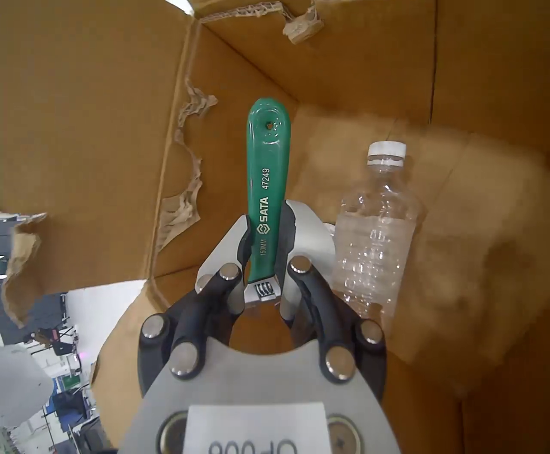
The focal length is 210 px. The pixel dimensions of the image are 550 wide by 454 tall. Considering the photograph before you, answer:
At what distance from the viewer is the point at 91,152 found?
13.4 cm

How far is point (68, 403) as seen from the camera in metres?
2.40

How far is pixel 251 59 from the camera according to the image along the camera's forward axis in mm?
175

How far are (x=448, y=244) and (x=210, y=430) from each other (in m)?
0.22

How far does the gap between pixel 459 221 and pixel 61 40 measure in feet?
1.00

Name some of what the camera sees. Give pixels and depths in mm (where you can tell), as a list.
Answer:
- green-handled adjustable wrench (267, 171): 108 mm
- clear plastic bottle (378, 241)

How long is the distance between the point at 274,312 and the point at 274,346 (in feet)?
0.13

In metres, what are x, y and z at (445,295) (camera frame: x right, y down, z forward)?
(0.158, 0.071, 0.175)

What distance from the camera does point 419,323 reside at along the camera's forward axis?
0.19 m

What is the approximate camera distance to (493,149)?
0.15 m

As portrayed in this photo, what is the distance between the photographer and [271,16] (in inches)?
4.35

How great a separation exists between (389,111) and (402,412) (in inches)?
10.03

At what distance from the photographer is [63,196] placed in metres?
0.13

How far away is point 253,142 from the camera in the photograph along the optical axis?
10.1 cm

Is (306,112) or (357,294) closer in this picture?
(357,294)

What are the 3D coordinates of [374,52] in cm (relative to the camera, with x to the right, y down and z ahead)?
(5.8, -9.1, 11.0)

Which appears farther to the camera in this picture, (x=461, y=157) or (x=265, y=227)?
(x=461, y=157)

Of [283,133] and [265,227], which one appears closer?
[283,133]
